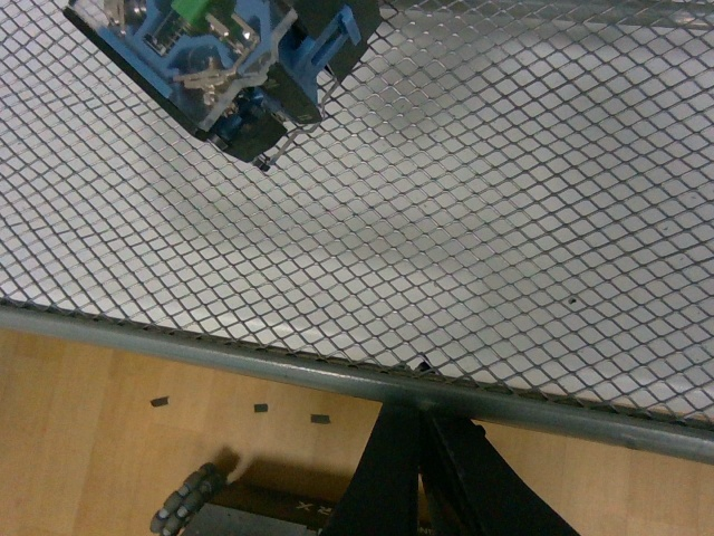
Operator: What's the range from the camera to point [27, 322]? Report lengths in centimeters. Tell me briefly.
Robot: From the lens, point [27, 322] is about 10.0 cm away.
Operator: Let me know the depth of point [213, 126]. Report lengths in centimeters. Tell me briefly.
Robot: The camera is separated from point [213, 126] by 8.0 cm.
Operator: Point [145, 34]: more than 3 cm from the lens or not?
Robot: yes
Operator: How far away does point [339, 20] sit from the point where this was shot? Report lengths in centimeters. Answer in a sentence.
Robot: The distance from the camera to point [339, 20] comes out to 8.0 cm.
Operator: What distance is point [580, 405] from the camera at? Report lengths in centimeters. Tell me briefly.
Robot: The z-distance from the camera to point [580, 405] is 8.4 cm.
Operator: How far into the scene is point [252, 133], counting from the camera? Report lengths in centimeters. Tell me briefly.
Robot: The scene depth at point [252, 133] is 8.6 cm.
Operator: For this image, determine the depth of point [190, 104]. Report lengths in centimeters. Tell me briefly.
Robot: The camera is separated from point [190, 104] by 7.6 cm.
